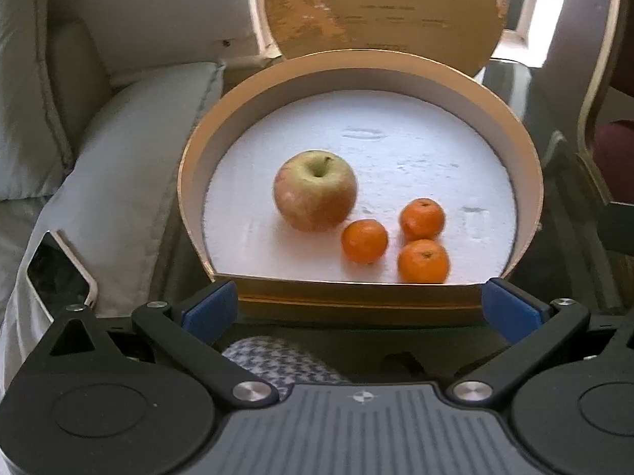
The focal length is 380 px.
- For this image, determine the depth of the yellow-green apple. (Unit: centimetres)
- 36.0cm
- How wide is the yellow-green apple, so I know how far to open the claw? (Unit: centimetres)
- 8.6cm
